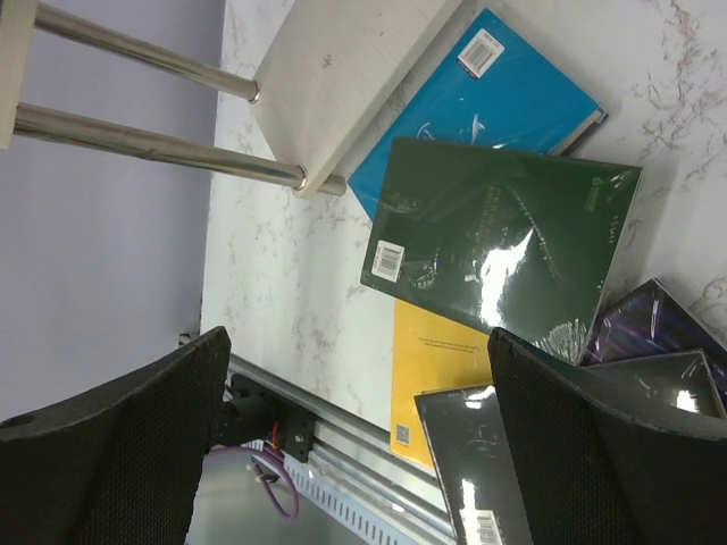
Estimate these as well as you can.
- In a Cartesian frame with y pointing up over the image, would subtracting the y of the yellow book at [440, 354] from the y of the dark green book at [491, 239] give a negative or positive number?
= positive
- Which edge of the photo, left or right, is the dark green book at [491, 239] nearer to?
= right
